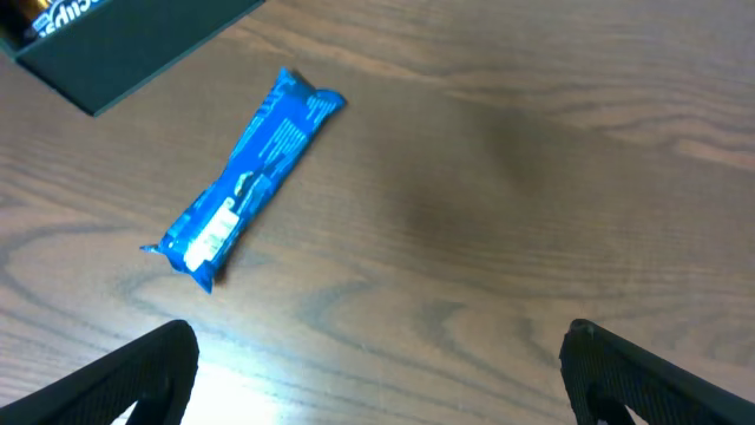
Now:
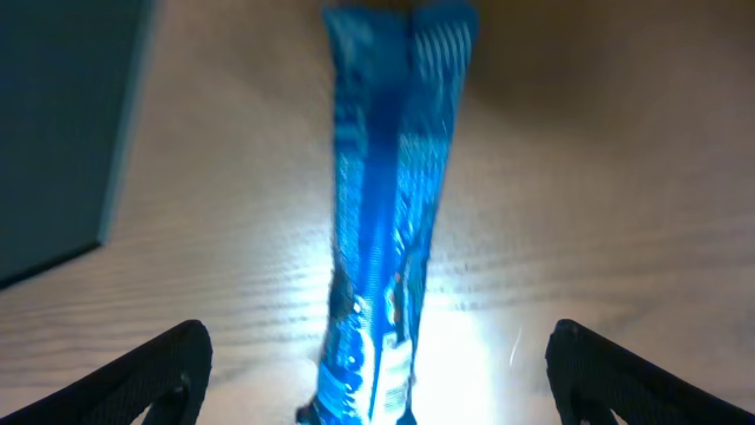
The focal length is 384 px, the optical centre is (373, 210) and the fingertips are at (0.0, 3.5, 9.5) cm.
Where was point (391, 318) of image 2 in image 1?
[236, 191]
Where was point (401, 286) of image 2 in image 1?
[250, 182]
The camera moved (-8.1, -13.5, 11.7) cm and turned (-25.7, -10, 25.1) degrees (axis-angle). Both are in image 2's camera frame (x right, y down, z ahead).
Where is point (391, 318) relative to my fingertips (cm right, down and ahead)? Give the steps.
In image 1: (236, 191)
Lens distortion: small
Corrected for the turn = (236, 191) rotated by (25.7, 10, -25.1) degrees = (264, 65)
Disparity in y = 65 - 318 = -253 px
Pixels from centre = 65 - 210 = -145 px
Depth = (focal length * move down - pixels from centre * move ahead) / disparity = (384 * (-13.5) - (-145) * 11.7) / (-253) = (-5184 - (-1696.5)) / (-253) = -3487.5 / (-253) = 13.8 cm
Right of the camera = (x - centre x) * depth / focal length = (391 - 373) * 13.8 / 384 = 0.6 cm
Down from the camera = (y - centre y) * depth / focal length = (318 - 210) * 13.8 / 384 = 3.9 cm
From the fingertips = (right, down, depth) - fingertips = (0.6, 3.9, 13.8) - (0.0, 3.5, 9.5) = (0.6, 0.4, 4.3) cm
Is that point where the fingertips would close? no
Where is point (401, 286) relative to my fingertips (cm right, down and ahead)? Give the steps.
In image 1: (250, 182)
Lens distortion: small
Corrected for the turn = (250, 182) rotated by (25.7, 10, -25.1) degrees = (271, 49)
Disparity in y = 49 - 286 = -237 px
Pixels from centre = 49 - 210 = -161 px
Depth = (focal length * move down - pixels from centre * move ahead) / disparity = (384 * (-13.5) - (-161) * 11.7) / (-237) = (-5184 - (-1883.7)) / (-237) = -3300.3 / (-237) = 13.9 cm
Right of the camera = (x - centre x) * depth / focal length = (401 - 373) * 13.9 / 384 = 1.0 cm
Down from the camera = (y - centre y) * depth / focal length = (286 - 210) * 13.9 / 384 = 2.8 cm
From the fingertips = (right, down, depth) - fingertips = (1.0, 2.8, 13.9) - (0.0, 3.5, 9.5) = (1.0, -0.7, 4.4) cm
Is that point where the fingertips would close? no
